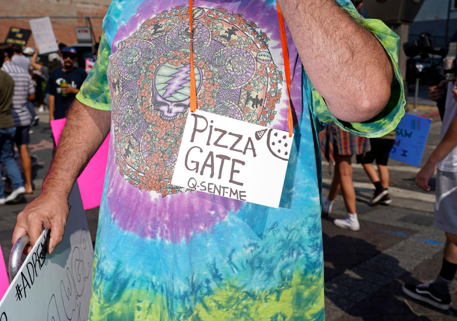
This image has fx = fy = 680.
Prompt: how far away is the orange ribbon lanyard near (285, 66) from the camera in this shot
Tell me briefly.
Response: It's roughly 122 centimetres from the lens.

